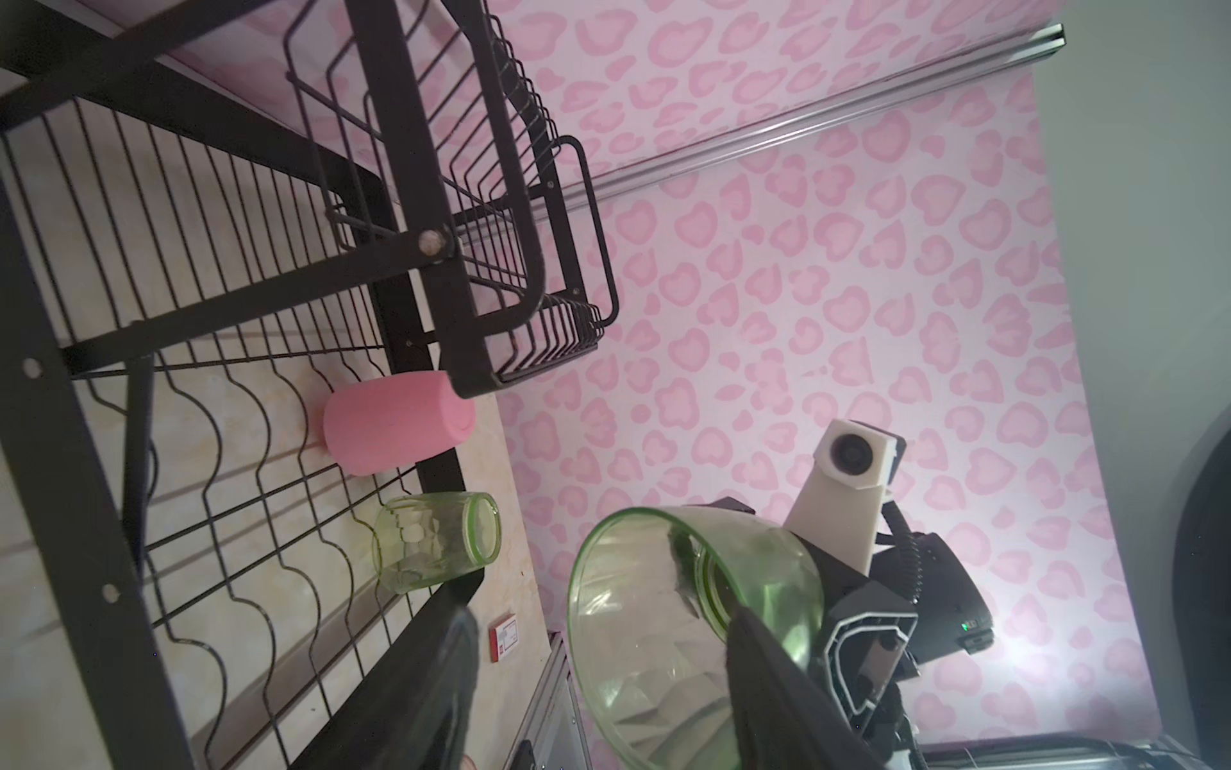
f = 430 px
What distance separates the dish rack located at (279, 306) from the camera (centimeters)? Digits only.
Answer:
16.5
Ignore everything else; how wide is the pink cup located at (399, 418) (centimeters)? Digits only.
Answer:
7.3
